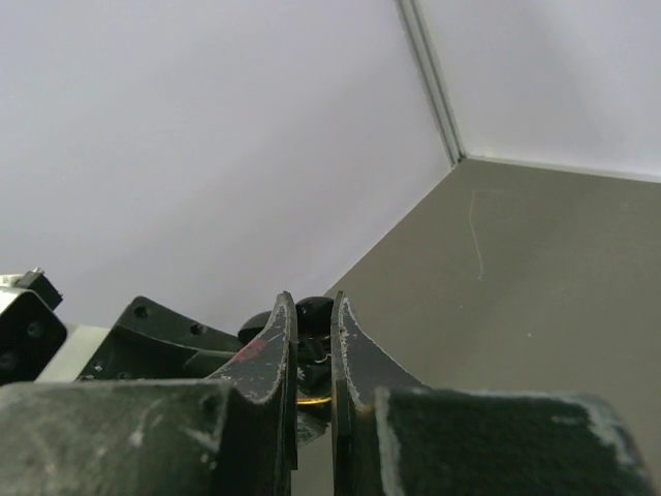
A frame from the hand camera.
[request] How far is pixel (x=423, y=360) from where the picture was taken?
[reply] The depth of pixel (x=423, y=360) is 0.562 meters.
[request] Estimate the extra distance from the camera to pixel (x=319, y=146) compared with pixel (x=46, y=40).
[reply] The range offset of pixel (x=319, y=146) beyond pixel (x=46, y=40) is 0.246 meters.
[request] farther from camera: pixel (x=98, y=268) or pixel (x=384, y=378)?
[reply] For pixel (x=98, y=268) versus pixel (x=384, y=378), the deeper object is pixel (x=98, y=268).
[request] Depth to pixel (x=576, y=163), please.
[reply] Relative to the camera, pixel (x=576, y=163) sits at a depth of 0.708 meters.
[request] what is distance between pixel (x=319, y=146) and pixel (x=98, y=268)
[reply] In the real scene, pixel (x=319, y=146) and pixel (x=98, y=268) are separated by 0.410 meters, point to point.
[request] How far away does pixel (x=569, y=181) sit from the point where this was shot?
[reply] From where the picture was taken, pixel (x=569, y=181) is about 0.689 meters away.
